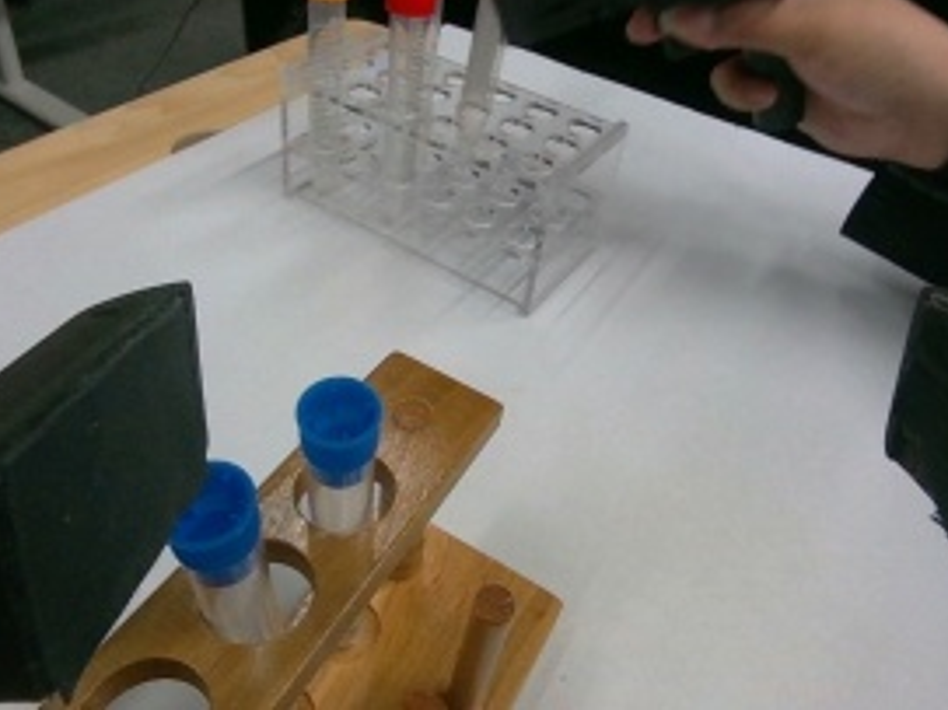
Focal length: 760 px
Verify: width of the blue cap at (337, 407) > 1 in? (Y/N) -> N.
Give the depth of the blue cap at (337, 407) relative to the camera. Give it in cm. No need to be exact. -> 15 cm.
